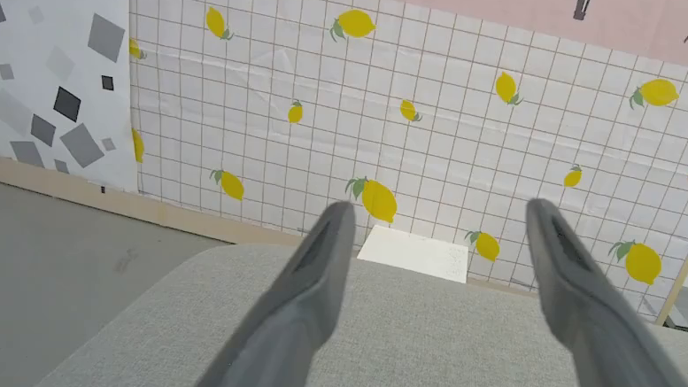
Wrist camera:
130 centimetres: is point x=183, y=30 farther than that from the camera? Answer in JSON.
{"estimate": false}

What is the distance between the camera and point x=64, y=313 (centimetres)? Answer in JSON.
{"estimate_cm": 92}

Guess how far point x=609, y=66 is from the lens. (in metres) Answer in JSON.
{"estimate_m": 0.75}

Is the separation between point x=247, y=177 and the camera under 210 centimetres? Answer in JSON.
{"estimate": true}

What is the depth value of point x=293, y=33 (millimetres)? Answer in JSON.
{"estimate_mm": 898}

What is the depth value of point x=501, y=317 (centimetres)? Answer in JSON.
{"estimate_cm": 40}

